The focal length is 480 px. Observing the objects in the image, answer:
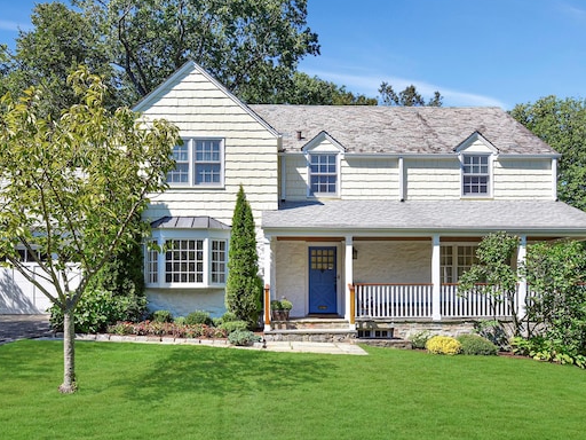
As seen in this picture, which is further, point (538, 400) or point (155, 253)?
point (155, 253)

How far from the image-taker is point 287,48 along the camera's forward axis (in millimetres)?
28452

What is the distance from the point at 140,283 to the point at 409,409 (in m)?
10.0

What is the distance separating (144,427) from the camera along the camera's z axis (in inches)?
253

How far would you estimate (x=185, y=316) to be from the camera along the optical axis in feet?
50.0

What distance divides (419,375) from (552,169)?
38.9 feet

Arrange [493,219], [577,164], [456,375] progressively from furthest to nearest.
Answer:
1. [577,164]
2. [493,219]
3. [456,375]

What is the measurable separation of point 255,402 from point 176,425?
1487 millimetres

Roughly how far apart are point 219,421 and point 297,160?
11710 mm

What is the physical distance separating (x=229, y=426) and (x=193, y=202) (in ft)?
33.7

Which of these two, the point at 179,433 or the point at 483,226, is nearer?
the point at 179,433

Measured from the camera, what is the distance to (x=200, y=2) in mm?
26783

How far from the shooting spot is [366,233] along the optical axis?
14.7m

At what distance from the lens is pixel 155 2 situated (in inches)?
1017

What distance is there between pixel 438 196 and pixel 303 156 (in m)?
5.17

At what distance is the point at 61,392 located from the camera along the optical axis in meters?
7.79

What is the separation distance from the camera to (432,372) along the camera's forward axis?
33.6 feet

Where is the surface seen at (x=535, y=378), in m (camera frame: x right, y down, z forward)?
(5.15, 3.38, 10.31)

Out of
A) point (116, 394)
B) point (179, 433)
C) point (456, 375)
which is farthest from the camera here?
point (456, 375)

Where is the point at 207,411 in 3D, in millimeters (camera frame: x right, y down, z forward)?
(-1291, 2897, 7138)

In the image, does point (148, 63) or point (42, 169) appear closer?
point (42, 169)

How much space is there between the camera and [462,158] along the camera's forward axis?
58.5 ft

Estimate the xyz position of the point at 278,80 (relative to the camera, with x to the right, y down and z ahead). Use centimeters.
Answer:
(-88, -836, 2884)
